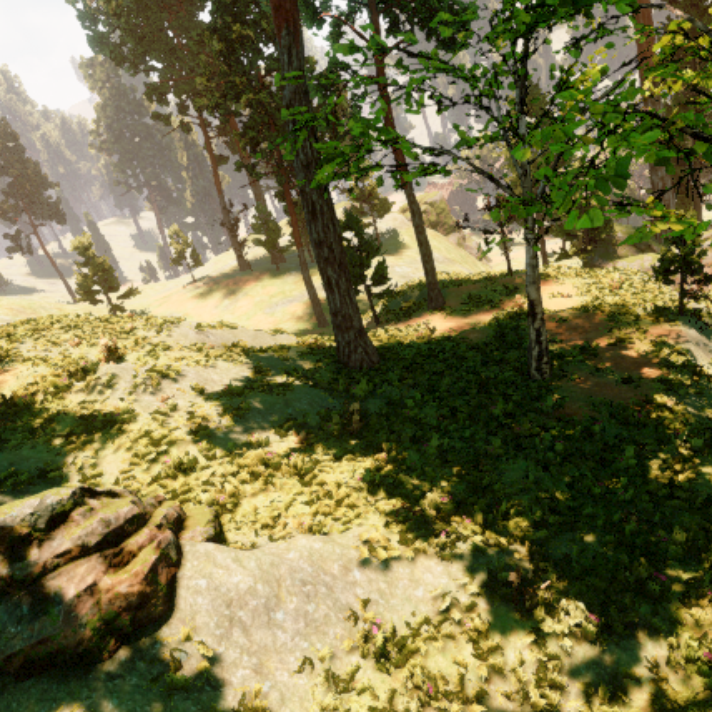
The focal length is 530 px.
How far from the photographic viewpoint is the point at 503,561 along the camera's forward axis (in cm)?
861

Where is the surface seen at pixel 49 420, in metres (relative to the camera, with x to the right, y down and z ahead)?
(-6.81, 1.45, 12.10)

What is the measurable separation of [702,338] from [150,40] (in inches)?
1900

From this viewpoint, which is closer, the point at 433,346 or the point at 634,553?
the point at 634,553

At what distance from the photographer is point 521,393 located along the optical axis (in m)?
14.6

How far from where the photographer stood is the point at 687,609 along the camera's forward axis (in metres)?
7.79

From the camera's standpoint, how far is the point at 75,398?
42.5ft

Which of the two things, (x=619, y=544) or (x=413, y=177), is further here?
(x=413, y=177)

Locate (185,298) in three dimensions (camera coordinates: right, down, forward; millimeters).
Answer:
(-16275, -5424, 52077)

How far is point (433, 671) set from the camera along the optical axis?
733cm

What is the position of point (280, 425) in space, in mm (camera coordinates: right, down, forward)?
(-1835, 1719, 13127)

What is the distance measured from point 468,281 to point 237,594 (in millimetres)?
23595

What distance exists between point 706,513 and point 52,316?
20.9 meters

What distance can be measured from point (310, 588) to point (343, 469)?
3.42 m

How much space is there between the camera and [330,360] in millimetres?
17299

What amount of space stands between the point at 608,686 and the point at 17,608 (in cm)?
785

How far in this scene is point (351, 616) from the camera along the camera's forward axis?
7.82m

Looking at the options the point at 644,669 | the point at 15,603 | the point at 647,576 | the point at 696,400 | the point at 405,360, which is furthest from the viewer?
the point at 405,360

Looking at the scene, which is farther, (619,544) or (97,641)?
(619,544)

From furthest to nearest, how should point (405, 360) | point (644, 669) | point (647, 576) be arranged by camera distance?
point (405, 360)
point (647, 576)
point (644, 669)

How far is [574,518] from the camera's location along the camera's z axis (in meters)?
9.61

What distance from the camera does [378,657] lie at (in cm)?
748

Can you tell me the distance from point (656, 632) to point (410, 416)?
7.25 m
